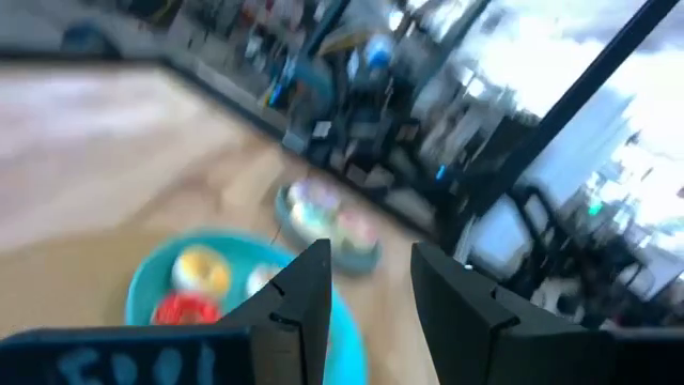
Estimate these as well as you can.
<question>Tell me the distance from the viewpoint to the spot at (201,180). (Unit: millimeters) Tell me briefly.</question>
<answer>It's about 427 millimetres away.</answer>
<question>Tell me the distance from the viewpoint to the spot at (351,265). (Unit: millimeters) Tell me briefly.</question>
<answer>It's about 470 millimetres away.</answer>
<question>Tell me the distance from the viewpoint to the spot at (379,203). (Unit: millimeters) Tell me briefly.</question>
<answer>It's about 784 millimetres away.</answer>
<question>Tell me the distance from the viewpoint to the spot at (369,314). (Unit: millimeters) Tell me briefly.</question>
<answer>It's about 403 millimetres away.</answer>
